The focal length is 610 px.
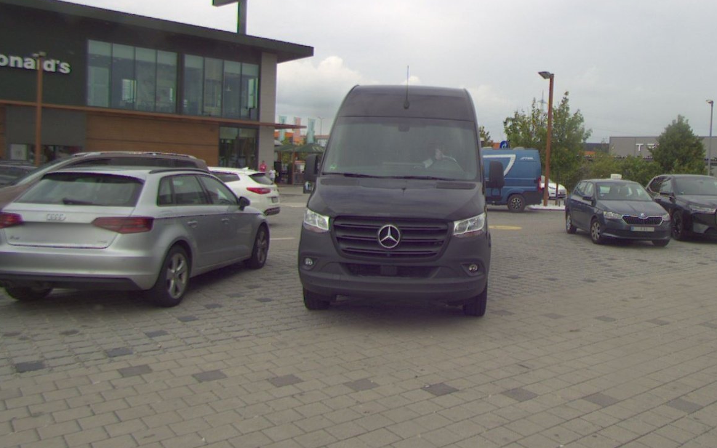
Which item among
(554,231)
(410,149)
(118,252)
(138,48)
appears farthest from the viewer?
(138,48)

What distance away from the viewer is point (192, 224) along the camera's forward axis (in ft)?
23.6

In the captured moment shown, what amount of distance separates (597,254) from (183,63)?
33524mm

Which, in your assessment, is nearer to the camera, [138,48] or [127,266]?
[127,266]

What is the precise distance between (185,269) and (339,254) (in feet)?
6.91

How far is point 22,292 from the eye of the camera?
6.92 meters

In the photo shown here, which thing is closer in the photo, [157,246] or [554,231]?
[157,246]

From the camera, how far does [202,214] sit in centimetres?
742

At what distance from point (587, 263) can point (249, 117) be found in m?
34.8

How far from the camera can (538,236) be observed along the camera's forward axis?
1409cm

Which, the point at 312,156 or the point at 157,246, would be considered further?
the point at 312,156

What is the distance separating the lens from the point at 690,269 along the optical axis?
9636mm

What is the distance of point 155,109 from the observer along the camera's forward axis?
38.8m

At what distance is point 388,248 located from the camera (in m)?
5.71

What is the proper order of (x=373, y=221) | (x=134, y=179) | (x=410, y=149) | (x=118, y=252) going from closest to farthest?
1. (x=373, y=221)
2. (x=118, y=252)
3. (x=134, y=179)
4. (x=410, y=149)

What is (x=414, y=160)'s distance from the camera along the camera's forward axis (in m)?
7.85

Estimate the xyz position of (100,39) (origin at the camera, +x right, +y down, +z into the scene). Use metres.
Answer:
(-14.68, -10.23, 36.91)

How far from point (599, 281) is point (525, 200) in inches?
617

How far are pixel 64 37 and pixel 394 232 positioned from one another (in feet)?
117

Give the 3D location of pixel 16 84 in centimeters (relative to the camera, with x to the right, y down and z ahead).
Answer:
(-1795, -725, 3488)

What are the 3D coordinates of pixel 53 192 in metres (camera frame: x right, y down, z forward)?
(-3.26, -0.34, 7.13)

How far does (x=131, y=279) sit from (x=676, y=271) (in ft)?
25.9

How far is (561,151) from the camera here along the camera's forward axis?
26.8 metres
